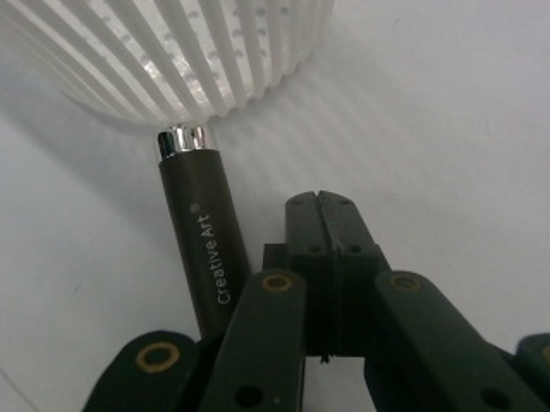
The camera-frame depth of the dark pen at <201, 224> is 10.4 centimeters.
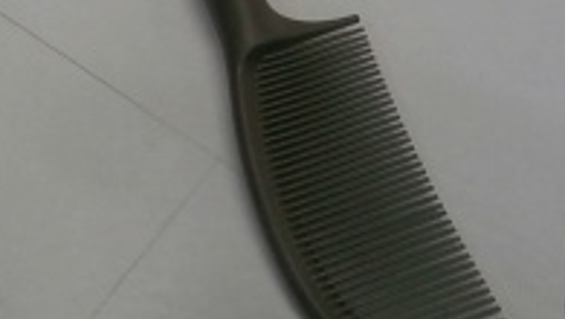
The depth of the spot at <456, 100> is 20.8 centimeters.
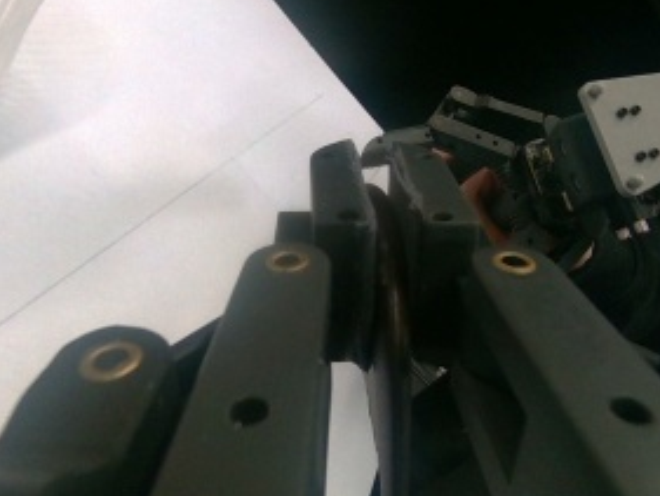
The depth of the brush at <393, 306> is 8.8 centimeters.
